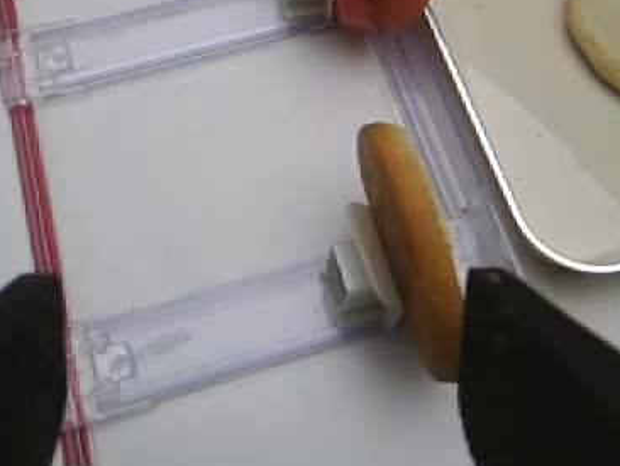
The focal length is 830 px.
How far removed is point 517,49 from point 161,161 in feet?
0.554

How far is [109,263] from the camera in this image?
34.2 cm

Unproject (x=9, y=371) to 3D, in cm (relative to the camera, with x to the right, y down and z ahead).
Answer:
(-3.5, 1.6, 9.7)

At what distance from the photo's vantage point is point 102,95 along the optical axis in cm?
36.6

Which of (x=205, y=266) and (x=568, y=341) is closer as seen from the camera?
(x=568, y=341)

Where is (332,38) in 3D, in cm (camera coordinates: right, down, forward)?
(1.1, -9.0, 37.9)

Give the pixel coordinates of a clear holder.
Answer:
(224, 332)

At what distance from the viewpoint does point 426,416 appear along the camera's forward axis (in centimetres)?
32.9

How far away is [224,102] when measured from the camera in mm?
367

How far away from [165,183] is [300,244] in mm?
64

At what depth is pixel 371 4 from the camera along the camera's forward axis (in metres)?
0.350

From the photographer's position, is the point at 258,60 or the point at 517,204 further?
the point at 258,60

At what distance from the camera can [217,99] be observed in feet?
1.206

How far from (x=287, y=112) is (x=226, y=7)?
0.205 feet

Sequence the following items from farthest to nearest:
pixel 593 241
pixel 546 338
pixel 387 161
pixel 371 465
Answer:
pixel 593 241 > pixel 371 465 > pixel 387 161 > pixel 546 338

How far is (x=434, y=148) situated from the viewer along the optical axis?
36.2 cm

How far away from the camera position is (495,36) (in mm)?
380

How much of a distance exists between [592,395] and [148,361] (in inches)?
10.39
